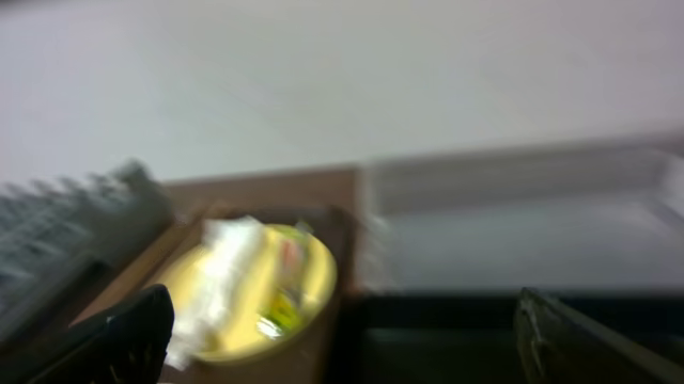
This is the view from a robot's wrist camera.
<question>left or right of the jaws: the pale-yellow plate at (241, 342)</question>
<answer>left</answer>
<question>In the tool frame, what's the up-or-down component of the offset to the pale-yellow plate from the tool axis? I need it in meters.</question>
<answer>down 0.182 m</answer>
